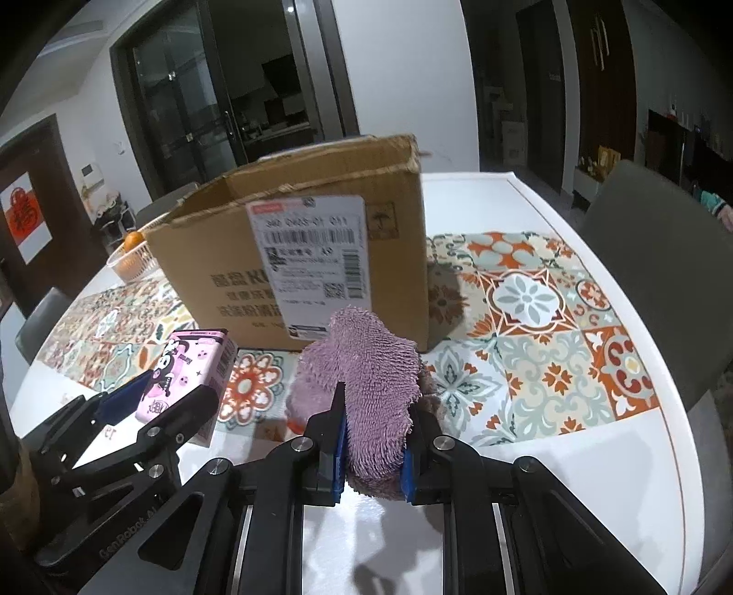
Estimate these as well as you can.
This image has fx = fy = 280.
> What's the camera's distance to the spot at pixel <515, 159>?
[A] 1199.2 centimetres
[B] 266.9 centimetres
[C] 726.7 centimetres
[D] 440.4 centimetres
[B]
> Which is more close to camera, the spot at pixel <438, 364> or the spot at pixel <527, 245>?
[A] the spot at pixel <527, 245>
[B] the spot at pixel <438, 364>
[B]
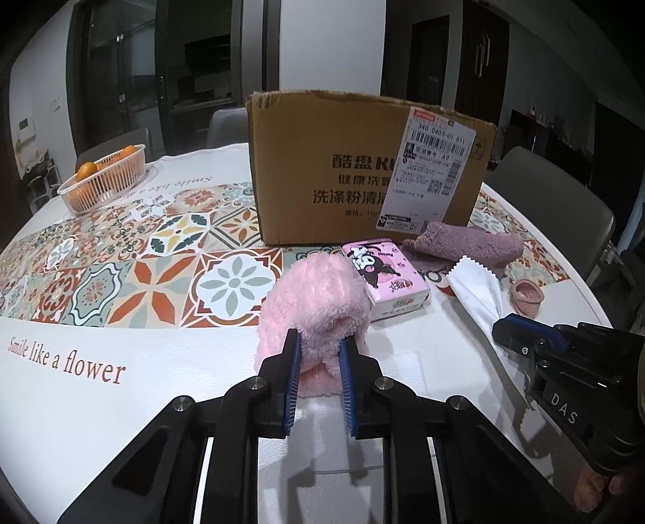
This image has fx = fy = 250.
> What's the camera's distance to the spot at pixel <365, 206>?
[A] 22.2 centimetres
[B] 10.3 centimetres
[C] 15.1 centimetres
[A]
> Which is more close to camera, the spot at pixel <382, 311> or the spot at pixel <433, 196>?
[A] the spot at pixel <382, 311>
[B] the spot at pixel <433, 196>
[A]
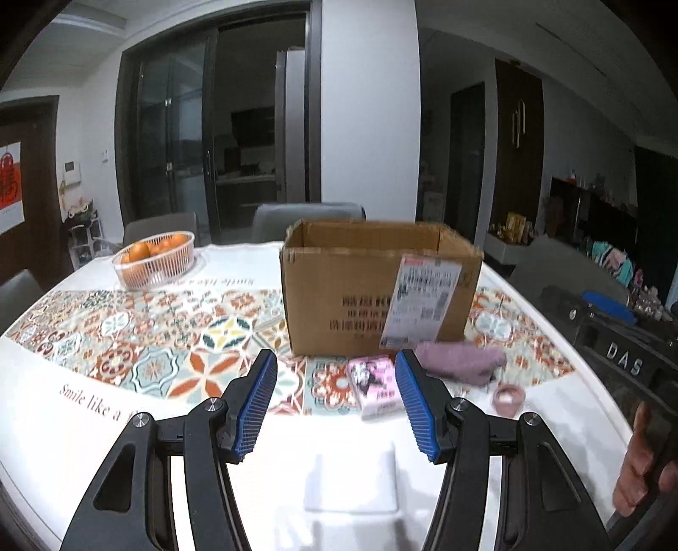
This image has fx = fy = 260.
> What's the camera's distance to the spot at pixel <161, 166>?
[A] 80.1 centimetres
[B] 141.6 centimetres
[B]
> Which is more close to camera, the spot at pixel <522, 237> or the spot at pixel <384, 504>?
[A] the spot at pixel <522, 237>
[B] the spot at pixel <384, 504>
[B]
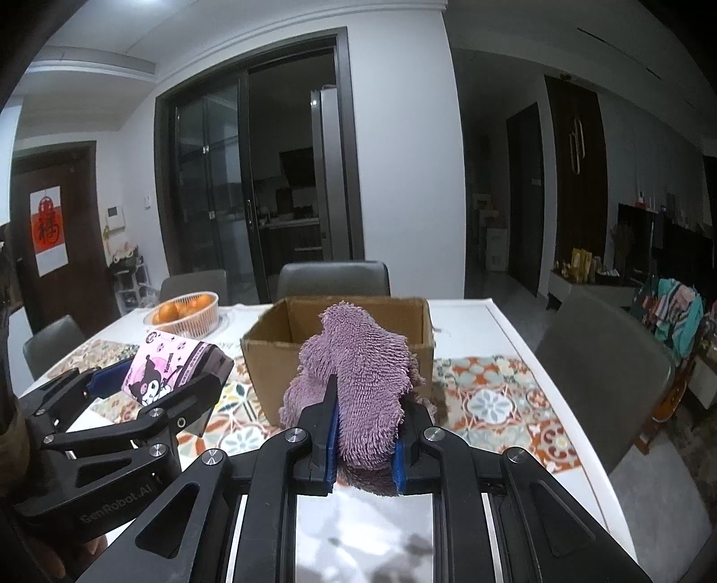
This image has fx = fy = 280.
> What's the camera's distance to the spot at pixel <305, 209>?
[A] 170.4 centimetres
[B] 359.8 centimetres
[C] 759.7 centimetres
[B]
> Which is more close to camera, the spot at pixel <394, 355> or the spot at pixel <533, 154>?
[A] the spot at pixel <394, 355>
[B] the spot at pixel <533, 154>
[A]
